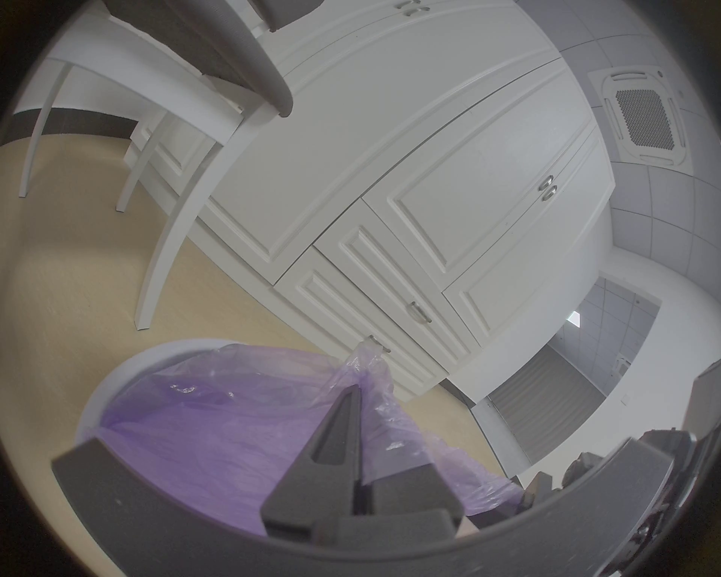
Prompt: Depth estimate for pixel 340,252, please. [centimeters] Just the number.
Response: 53.5

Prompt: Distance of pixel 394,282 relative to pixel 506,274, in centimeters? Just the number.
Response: 44.5

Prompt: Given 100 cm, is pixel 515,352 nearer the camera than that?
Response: no

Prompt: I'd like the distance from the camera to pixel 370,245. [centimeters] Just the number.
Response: 53.5

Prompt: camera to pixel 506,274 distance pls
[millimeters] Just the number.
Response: 621

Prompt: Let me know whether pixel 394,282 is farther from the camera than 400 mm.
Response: yes

